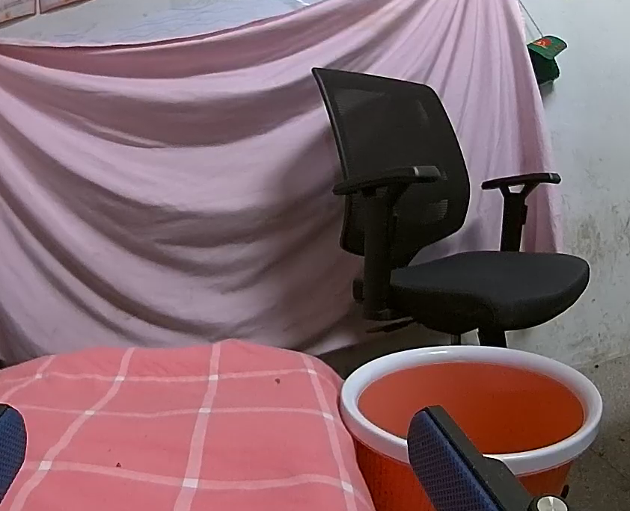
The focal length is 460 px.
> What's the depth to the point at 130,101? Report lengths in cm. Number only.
113.5
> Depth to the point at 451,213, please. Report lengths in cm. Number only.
123.6
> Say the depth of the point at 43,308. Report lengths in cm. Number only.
109.8
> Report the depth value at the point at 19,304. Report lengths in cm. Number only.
107.0
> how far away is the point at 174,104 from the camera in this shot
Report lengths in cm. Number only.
115.8
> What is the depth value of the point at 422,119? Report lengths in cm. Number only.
119.5
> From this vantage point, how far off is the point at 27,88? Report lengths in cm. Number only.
107.1
